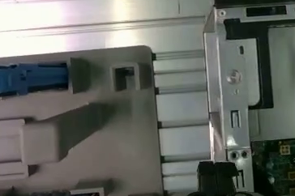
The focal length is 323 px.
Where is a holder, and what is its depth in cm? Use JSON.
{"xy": [59, 130], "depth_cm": 23.1}
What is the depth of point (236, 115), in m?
0.205
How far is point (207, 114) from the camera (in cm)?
37.5
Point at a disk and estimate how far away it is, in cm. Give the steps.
Position in the image: (22, 79)
Opposite edges: (23, 63), (26, 94)
Apparent size = sqrt((26 - 23)^2 + (94 - 63)^2) = 31 px
Actual size: about 2.5 cm
Depth = focal length * actual size / apparent size = 323 * 2.5 / 31 = 26.0 cm
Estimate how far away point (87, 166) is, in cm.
36.3
